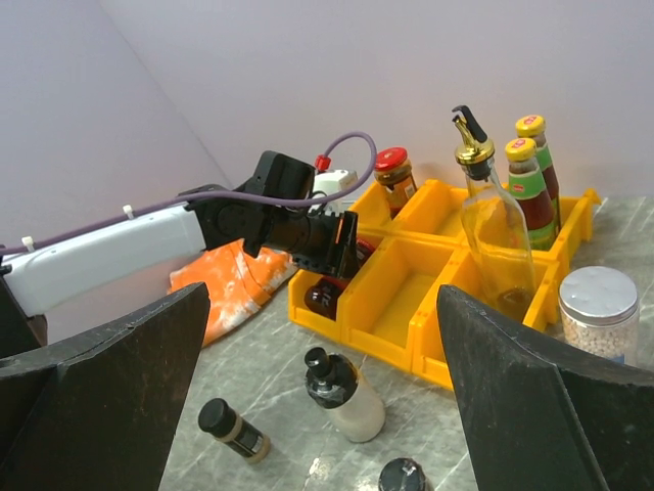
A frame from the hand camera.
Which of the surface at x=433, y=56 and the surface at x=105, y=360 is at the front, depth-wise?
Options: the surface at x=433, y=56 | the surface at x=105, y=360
the surface at x=105, y=360
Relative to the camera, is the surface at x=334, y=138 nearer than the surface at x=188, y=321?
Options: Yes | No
No
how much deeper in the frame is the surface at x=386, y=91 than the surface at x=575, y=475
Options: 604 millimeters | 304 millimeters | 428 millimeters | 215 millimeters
604 millimeters
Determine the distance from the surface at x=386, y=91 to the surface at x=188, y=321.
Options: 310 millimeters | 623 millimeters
623 millimeters
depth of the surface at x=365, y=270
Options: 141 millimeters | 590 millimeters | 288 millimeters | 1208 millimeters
590 millimeters
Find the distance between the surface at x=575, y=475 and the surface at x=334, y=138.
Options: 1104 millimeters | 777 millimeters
777 millimeters
